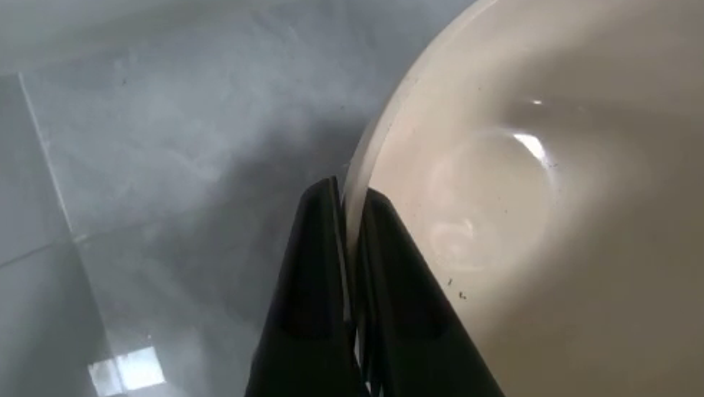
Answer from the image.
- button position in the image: not in frame
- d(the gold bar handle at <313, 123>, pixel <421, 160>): not in the image
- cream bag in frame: false
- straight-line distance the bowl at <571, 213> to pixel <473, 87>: 6.0 centimetres
